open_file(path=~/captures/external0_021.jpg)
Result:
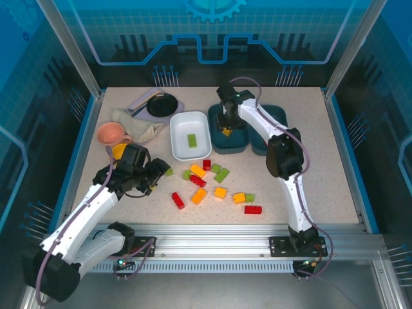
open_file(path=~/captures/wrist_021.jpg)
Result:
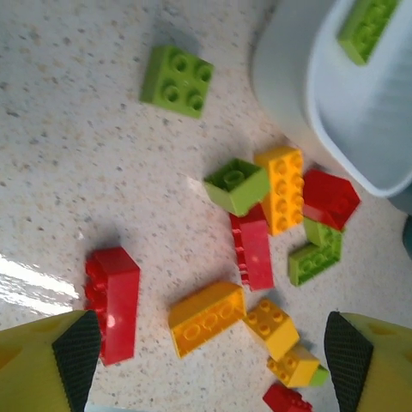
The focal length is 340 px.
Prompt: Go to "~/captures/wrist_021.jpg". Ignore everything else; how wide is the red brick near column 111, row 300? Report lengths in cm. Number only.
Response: 3.1

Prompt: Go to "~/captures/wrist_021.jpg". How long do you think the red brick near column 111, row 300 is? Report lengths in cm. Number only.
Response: 7.0

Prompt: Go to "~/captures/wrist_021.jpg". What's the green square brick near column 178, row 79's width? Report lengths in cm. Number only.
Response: 3.5

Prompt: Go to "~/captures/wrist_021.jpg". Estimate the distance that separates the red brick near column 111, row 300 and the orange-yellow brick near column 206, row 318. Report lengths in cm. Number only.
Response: 8.7

